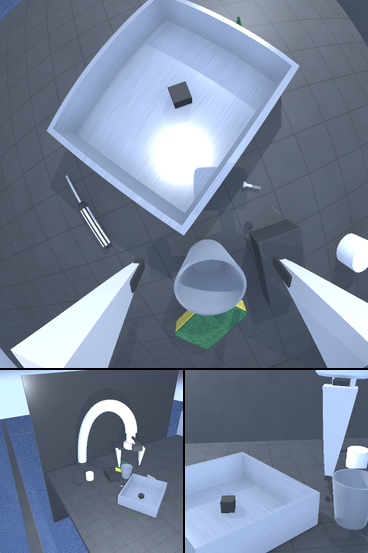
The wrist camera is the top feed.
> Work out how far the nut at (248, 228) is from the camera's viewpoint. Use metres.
0.248 m
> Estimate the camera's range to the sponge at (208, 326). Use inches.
9.1 in
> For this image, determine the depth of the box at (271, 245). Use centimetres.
21.0 cm
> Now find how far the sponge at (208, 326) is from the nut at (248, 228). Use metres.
0.148 m
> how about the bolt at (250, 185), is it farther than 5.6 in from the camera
Yes
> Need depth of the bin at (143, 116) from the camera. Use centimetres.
24.5 cm
